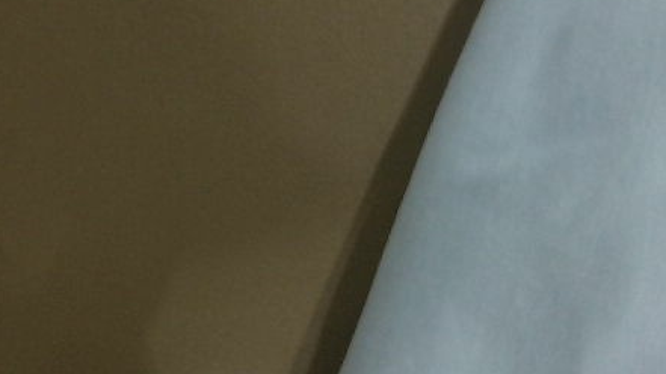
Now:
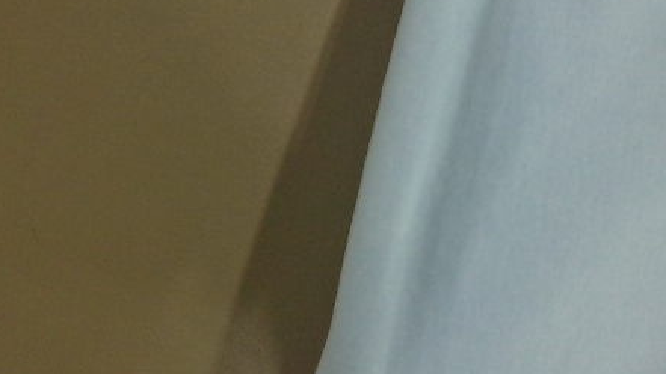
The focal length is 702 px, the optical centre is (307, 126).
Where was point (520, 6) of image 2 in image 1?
[600, 21]
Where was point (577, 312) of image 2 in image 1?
out of view
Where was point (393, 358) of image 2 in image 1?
out of view
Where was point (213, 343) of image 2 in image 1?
out of view
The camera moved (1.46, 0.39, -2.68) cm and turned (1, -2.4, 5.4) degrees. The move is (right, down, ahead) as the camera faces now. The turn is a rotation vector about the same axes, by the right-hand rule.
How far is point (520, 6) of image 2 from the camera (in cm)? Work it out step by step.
In image 1: (600, 21)
Lens distortion: small
With the camera's turn undone = (600, 21) rotated by (-1, 2.4, -5.4) degrees = (623, 3)
Parallax in x = 623 − 520 = 103 px
Pixels from centre = 623 − 307 = 316 px
Depth = (focal length × move right − pixels from centre × move ahead) ÷ parallax = (702 × 1.46 − 316 × (-2.68)) ÷ 103 = (1024.92 − (-846.88)) ÷ 103 = 1871.8 ÷ 103 = 18.2 cm
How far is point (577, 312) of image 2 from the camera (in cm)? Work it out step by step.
In image 1: out of view, so can't triangulate
Depth by eye ≈ 18.4 cm
